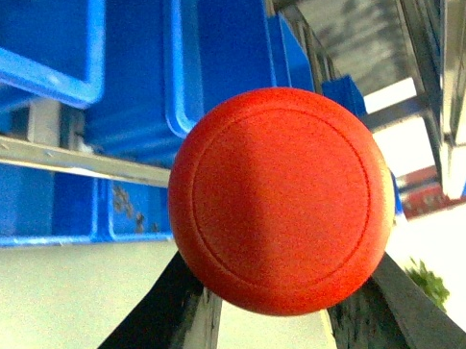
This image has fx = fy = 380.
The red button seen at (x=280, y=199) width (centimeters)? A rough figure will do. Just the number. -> 4
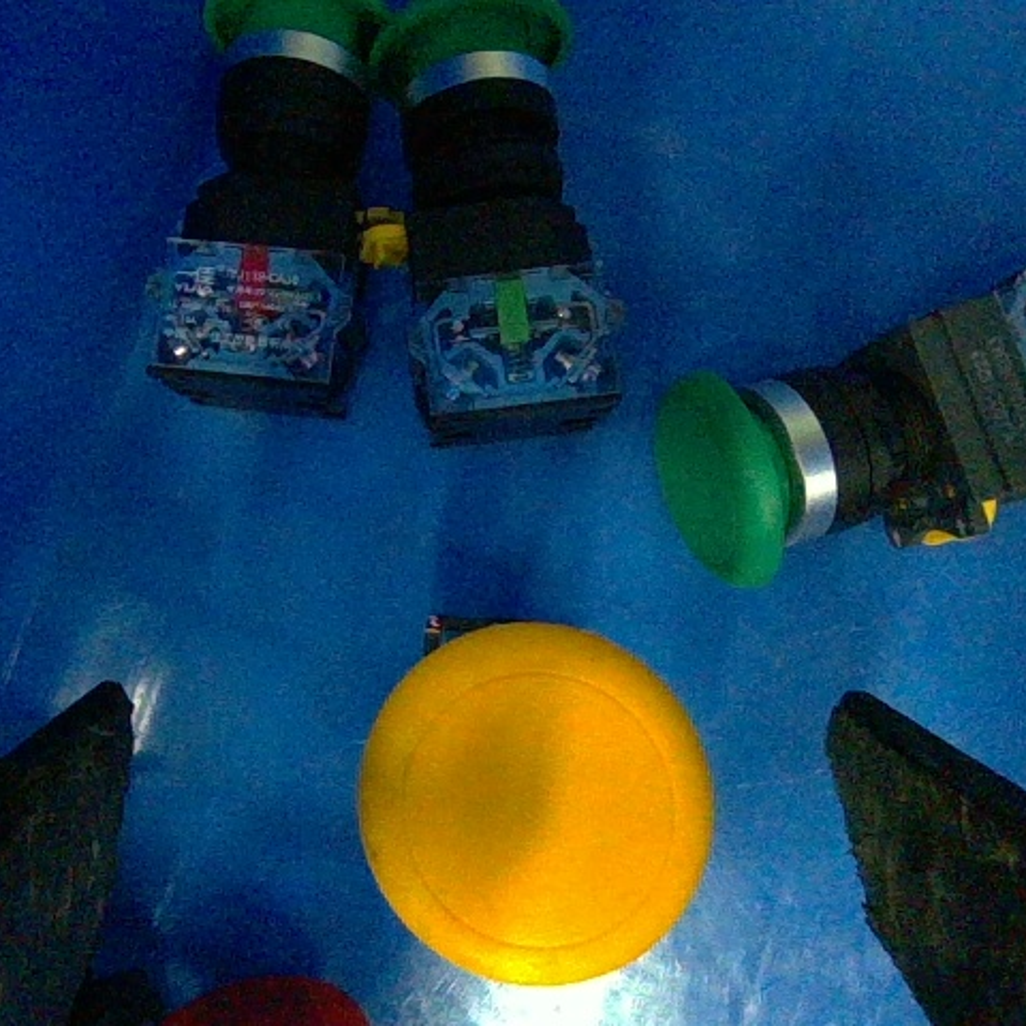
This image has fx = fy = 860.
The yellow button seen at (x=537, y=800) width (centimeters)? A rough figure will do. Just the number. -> 4
